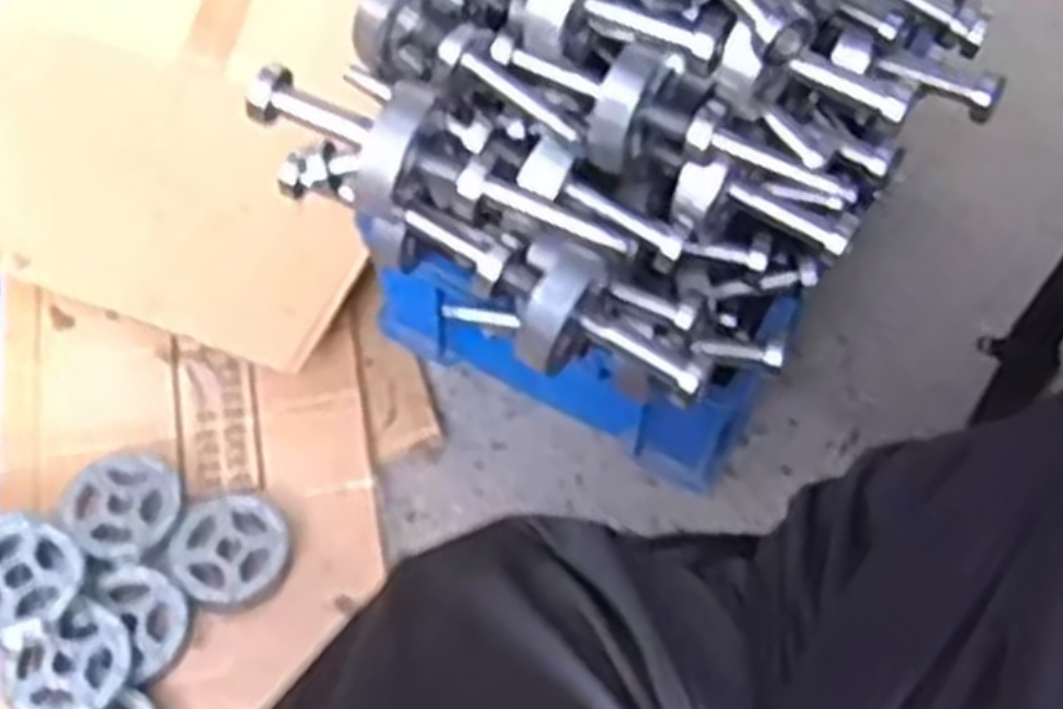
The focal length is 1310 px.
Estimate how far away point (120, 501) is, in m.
0.888
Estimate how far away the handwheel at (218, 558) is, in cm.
89.0
